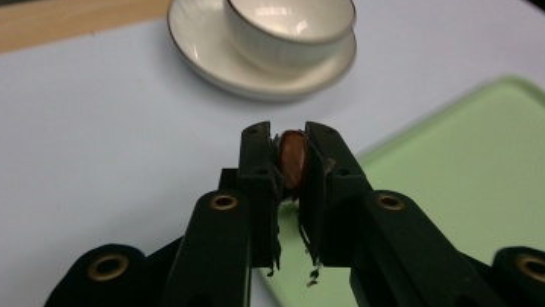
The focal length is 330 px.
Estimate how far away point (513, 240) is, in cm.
25.9
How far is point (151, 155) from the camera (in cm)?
25.1
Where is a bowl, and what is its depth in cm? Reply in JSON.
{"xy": [289, 8], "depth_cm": 31.1}
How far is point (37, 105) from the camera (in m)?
0.259
